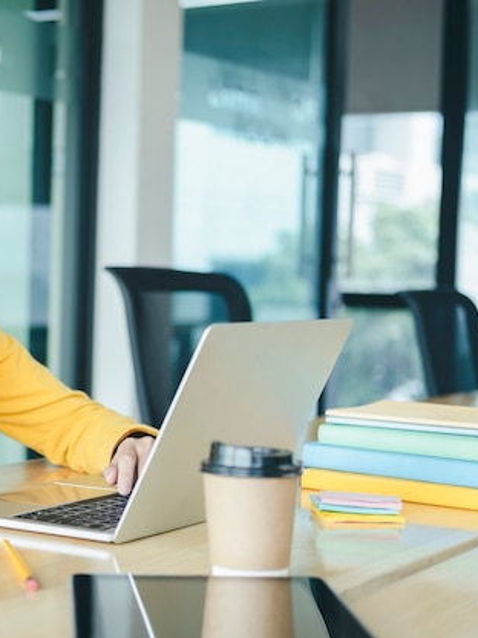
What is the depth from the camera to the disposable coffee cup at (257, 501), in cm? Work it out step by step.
Opposite edges: (250, 445), (250, 575)
Actual size parallel to the image plane ≈ 9.5 cm
Size in the image = 575 - 445 = 130 px
Focal length ≈ 1290 px
Depth = focal length · actual size / size in the image = 1290 · 9.5 / 130 = 94.3 cm
